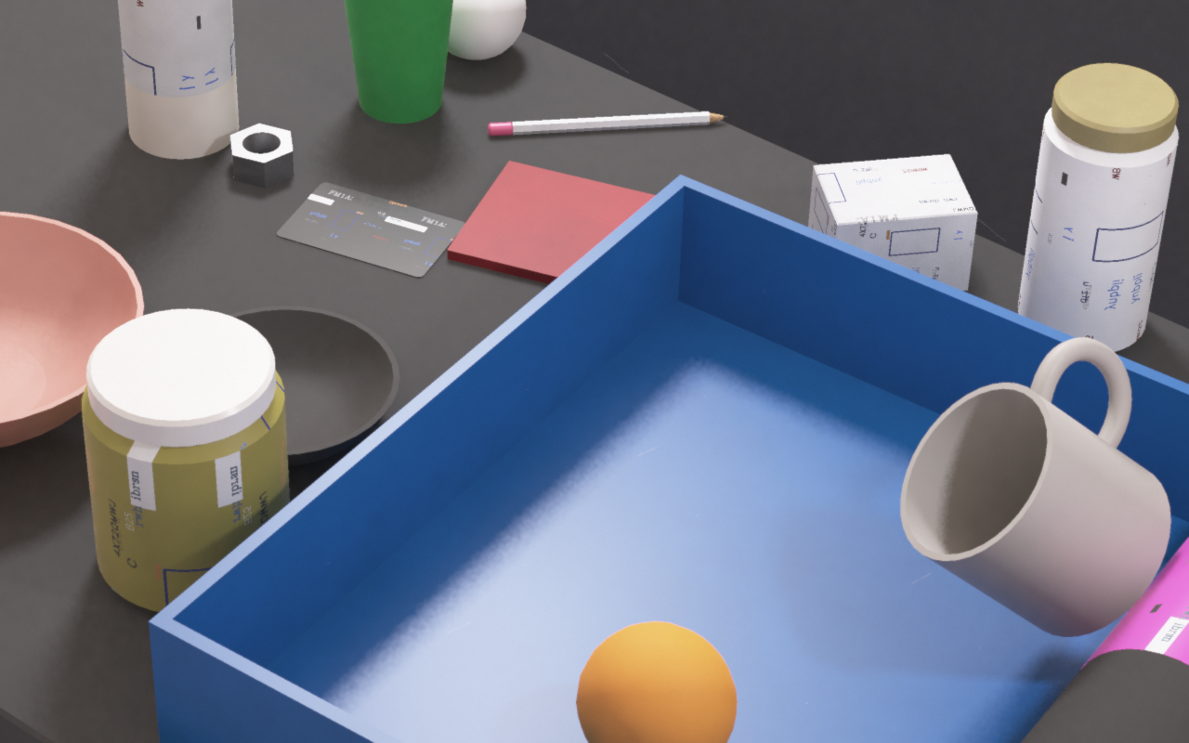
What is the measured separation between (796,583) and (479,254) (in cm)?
28.7

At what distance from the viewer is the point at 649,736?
1.255 metres

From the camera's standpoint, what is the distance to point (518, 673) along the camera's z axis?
1346 mm

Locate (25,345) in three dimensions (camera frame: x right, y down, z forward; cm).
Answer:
(-28.2, -1.3, 151.5)

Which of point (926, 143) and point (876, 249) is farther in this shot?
point (926, 143)

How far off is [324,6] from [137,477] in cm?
52.7

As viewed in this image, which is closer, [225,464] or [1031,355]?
[225,464]

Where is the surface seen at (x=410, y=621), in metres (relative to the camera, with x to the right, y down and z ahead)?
(-0.083, 0.112, 1.370)

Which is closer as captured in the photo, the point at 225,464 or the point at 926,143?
the point at 225,464

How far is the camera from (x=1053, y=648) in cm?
136.7

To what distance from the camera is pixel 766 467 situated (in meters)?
1.459

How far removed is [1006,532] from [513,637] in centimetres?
23.6

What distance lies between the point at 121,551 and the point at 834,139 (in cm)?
71.6

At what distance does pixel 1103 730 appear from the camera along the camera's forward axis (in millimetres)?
1205

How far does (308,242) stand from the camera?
1594mm

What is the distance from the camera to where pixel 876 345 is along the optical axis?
4.904 feet

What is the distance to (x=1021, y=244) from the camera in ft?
6.146
